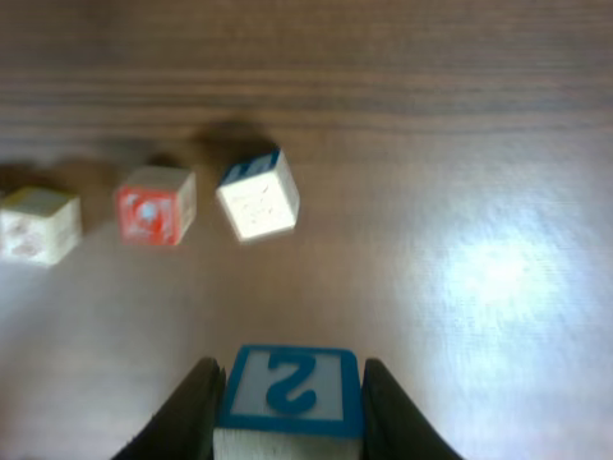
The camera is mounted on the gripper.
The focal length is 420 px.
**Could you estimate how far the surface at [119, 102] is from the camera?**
8.0 in

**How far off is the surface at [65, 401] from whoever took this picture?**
12.5 in

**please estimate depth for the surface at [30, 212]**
8.2 in

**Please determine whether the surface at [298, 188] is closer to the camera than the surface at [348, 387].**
no

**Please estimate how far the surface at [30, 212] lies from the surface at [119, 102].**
2.9 in

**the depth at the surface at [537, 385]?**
11.4 in

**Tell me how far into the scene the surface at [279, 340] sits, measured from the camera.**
10.9 in

